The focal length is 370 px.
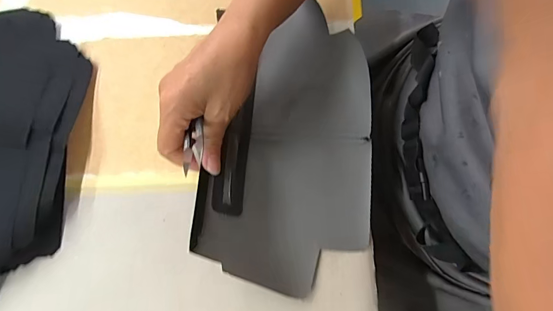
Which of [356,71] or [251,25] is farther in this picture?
[356,71]

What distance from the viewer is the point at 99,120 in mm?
384

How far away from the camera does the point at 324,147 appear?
14.46 inches

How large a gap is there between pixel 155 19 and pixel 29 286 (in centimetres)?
29.4

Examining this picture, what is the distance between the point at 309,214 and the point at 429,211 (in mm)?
120

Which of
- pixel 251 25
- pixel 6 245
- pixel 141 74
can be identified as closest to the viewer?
pixel 251 25

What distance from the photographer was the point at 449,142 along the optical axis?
11.62 inches

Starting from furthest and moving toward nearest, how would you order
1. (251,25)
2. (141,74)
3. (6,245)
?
(141,74) > (6,245) > (251,25)

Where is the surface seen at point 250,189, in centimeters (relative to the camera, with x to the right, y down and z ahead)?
(-2.4, 3.2, 34.8)

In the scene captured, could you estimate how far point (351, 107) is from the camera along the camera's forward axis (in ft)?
1.206

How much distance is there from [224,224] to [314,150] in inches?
4.45

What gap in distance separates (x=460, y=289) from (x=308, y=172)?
220 millimetres

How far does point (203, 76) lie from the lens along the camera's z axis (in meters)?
0.293

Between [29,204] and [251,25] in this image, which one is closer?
[251,25]

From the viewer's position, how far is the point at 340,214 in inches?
13.63

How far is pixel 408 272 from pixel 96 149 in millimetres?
382

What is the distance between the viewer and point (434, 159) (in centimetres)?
32.4

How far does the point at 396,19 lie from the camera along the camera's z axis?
526 mm

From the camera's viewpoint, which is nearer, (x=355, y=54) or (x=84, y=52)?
(x=355, y=54)

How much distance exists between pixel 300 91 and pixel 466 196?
0.605 ft

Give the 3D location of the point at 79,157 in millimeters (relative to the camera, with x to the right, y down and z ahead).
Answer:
(-196, 2, 376)

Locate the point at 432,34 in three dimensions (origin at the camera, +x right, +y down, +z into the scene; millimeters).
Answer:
(171, -132, 399)

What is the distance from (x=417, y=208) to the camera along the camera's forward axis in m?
0.376
